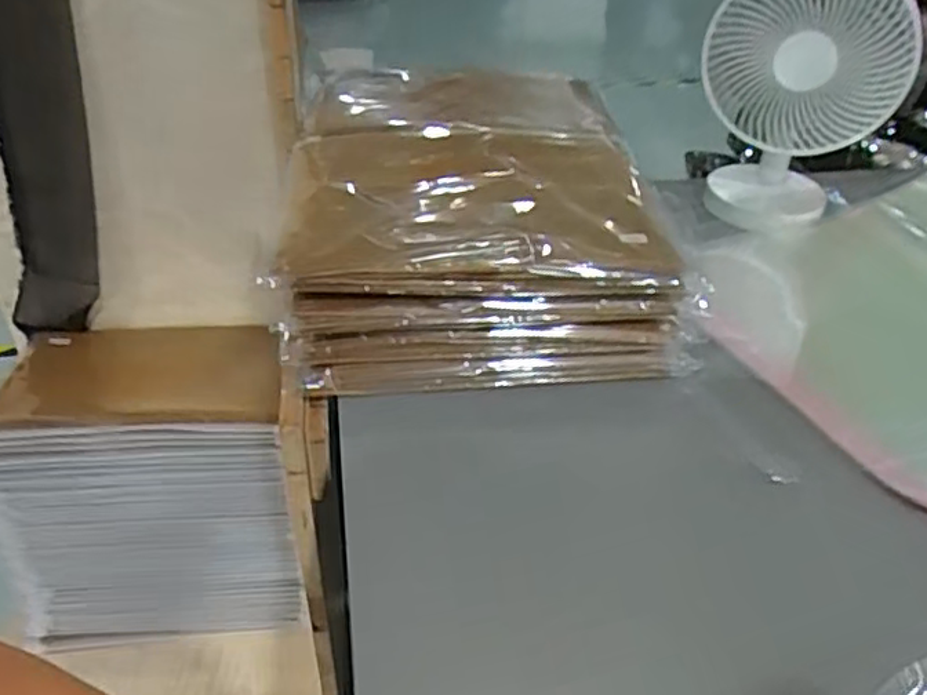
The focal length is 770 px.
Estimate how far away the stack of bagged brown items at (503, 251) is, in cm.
71.6
